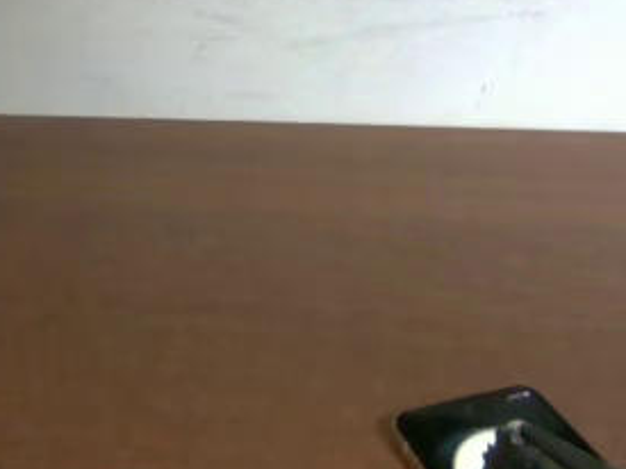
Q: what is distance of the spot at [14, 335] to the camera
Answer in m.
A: ~0.375 m.
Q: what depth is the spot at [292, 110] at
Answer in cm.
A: ~62.3 cm.
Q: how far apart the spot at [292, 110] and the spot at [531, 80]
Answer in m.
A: ~0.184 m.
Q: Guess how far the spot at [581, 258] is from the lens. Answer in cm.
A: ~47.7 cm.
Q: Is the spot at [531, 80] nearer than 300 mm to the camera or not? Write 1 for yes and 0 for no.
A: 0
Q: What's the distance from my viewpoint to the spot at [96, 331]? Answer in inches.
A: ~15.1 in.
